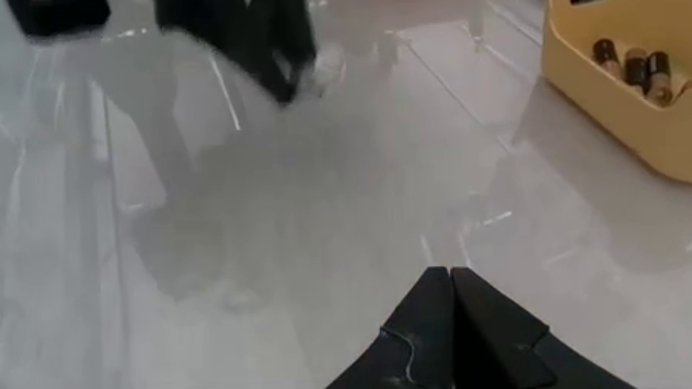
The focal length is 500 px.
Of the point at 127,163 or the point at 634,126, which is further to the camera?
the point at 127,163

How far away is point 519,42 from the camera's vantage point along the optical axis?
35.5 centimetres

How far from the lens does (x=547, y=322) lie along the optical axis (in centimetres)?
18.8

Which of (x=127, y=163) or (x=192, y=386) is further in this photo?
(x=127, y=163)

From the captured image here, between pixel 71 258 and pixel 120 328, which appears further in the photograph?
pixel 71 258

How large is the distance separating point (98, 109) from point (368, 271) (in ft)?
0.67

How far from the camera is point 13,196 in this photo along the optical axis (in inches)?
10.26

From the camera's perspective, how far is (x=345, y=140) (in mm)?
280

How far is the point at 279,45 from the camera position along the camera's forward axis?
0.796 ft

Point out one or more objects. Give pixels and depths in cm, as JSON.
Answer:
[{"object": "yellow bin", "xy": [640, 68], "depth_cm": 29.5}]

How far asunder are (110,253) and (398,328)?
191 millimetres

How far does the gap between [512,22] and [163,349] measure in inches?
13.19

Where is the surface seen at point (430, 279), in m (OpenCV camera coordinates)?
(0.017, 0.017, 0.096)

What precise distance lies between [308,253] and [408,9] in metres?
0.26

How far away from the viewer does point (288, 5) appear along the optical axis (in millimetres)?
240

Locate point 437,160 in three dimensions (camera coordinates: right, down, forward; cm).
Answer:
(4.9, -1.8, 26.4)

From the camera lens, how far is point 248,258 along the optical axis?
0.730 ft

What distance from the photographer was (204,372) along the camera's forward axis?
184mm
